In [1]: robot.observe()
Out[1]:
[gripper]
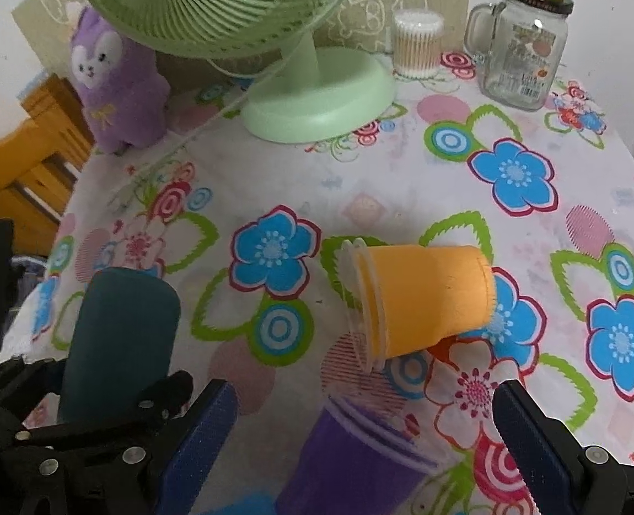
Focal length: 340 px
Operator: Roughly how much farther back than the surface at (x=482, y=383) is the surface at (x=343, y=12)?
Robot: approximately 15.4 centimetres
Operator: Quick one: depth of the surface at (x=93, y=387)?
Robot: approximately 13.5 centimetres
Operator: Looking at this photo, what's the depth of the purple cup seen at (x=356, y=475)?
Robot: approximately 12.9 centimetres
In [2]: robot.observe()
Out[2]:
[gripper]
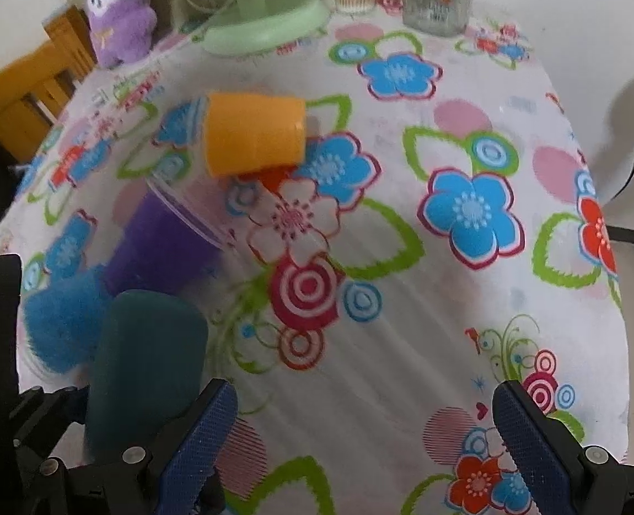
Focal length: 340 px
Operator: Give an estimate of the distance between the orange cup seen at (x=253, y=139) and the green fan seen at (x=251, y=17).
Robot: approximately 28.1 centimetres
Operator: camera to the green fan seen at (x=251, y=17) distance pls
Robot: approximately 36.5 centimetres
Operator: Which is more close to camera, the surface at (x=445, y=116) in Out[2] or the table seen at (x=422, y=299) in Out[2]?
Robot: the table seen at (x=422, y=299) in Out[2]
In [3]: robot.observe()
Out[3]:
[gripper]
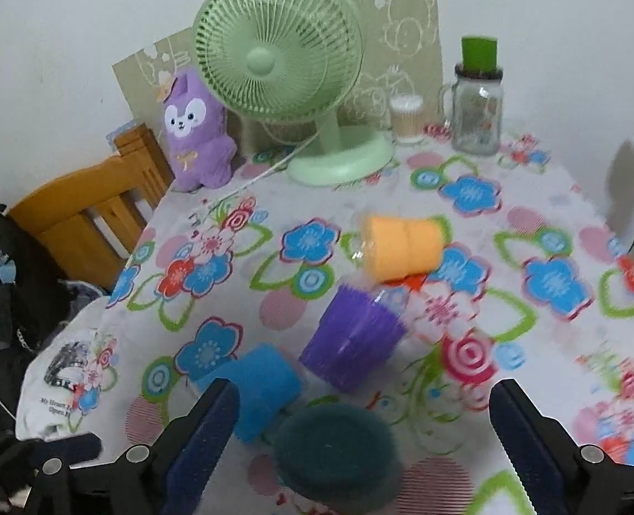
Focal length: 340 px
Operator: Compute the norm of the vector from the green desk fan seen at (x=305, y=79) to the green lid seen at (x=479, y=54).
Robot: approximately 24.7 centimetres
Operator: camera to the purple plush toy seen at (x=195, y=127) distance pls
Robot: approximately 52.3 centimetres
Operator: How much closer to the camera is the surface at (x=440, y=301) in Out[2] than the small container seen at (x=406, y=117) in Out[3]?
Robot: 30.3 centimetres
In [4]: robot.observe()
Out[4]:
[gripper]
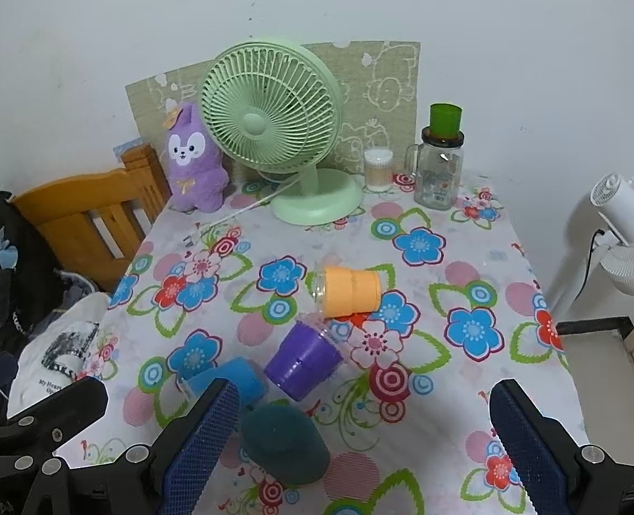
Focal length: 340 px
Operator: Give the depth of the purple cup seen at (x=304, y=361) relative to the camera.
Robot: approximately 34.3 centimetres
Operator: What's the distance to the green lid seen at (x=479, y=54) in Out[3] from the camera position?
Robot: approximately 37.1 centimetres
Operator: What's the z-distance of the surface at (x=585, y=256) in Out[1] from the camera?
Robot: approximately 21.3 centimetres
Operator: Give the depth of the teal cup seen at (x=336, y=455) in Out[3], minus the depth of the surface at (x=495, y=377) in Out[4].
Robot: -20.3 centimetres
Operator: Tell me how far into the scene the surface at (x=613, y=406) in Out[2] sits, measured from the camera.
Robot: approximately 15.0 centimetres
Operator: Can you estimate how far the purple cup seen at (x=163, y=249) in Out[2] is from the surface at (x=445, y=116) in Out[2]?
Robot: approximately 25.0 centimetres
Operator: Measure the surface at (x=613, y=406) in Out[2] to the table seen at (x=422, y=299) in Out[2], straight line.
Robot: approximately 16.5 centimetres
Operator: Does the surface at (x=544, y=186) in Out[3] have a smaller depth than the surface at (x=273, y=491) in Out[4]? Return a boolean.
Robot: false
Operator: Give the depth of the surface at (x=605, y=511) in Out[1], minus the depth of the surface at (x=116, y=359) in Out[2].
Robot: -10.2 centimetres
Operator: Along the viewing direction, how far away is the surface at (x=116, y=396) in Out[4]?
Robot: approximately 39.5 centimetres
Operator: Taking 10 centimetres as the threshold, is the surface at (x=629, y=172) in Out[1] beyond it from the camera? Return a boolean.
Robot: true
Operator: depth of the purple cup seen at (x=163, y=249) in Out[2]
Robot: approximately 18.9 centimetres
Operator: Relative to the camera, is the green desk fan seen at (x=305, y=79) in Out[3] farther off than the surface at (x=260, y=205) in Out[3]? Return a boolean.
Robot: false
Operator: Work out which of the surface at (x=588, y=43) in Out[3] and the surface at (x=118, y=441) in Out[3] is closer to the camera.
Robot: the surface at (x=118, y=441) in Out[3]
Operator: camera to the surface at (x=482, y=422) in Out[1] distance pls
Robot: approximately 17.9 centimetres
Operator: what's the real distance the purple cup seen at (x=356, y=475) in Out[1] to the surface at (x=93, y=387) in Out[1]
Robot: approximately 13.5 centimetres
